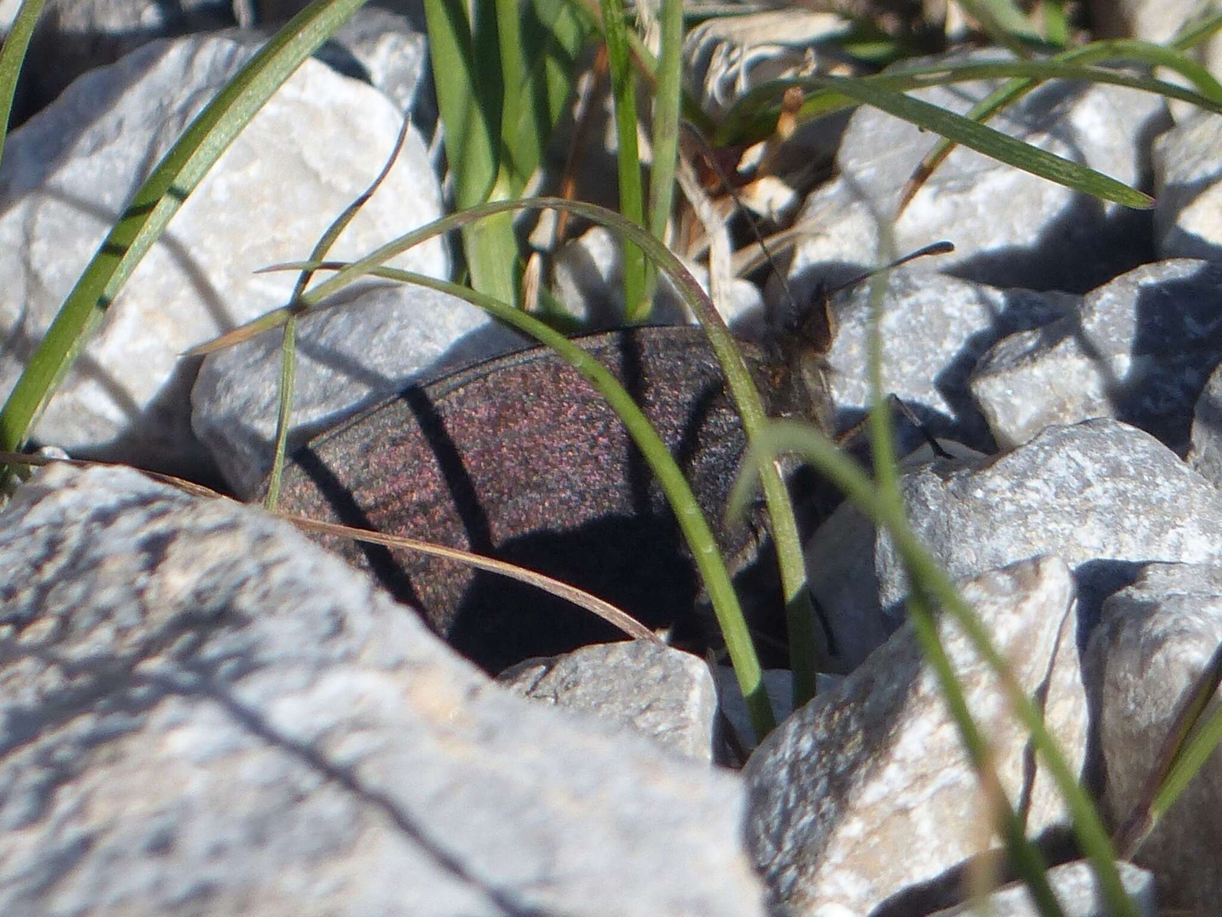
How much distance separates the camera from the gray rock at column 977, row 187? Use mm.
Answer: 90
